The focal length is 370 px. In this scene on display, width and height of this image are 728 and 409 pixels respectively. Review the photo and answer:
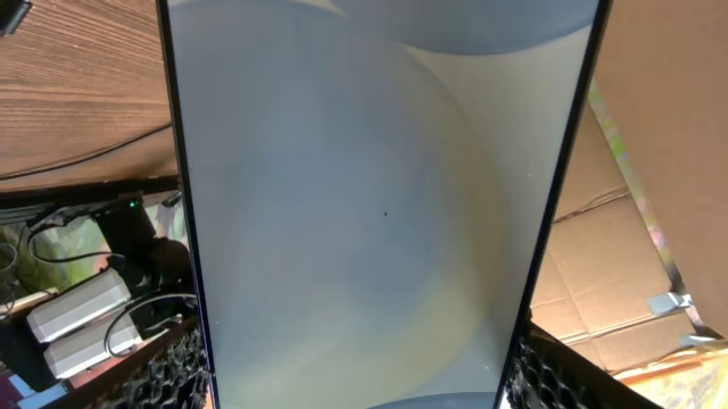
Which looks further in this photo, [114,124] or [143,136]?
[143,136]

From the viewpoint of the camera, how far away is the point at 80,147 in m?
0.374

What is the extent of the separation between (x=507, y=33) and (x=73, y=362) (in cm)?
73.0

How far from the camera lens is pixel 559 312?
92.7 cm

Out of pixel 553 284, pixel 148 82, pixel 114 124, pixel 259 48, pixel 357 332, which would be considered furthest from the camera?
pixel 553 284

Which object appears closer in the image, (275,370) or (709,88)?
(275,370)

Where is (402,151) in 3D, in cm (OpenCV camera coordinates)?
(0.7, -1.0, 7.2)

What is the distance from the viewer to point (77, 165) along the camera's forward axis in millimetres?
409

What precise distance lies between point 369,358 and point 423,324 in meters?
0.016

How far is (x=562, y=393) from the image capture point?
6.8 centimetres

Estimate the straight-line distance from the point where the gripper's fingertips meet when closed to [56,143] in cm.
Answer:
39.4

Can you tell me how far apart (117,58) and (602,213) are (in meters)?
0.961

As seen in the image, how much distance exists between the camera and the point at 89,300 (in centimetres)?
53.0

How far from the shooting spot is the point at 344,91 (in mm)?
68

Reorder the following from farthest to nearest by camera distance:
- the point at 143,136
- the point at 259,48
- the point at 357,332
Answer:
the point at 143,136
the point at 357,332
the point at 259,48

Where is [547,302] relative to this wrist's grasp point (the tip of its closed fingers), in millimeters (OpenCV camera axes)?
(462, 214, 834)

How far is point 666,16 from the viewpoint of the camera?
48.9 centimetres

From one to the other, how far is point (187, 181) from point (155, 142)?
44.4 centimetres

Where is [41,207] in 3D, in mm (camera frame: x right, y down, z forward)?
(-377, 3, 426)

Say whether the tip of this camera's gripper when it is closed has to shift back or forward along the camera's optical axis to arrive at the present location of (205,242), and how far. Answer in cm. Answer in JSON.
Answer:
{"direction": "back", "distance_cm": 1.7}

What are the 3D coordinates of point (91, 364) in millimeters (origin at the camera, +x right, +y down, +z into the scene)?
(-414, 241, 554)

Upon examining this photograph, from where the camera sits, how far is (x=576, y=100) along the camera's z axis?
0.069m

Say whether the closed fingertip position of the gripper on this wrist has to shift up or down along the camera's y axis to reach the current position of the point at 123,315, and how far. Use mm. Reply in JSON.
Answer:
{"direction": "down", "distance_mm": 116}

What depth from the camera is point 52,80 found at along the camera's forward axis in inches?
10.33

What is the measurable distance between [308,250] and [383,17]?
0.155 ft

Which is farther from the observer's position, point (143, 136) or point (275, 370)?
point (143, 136)

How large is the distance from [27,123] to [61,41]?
11.0cm
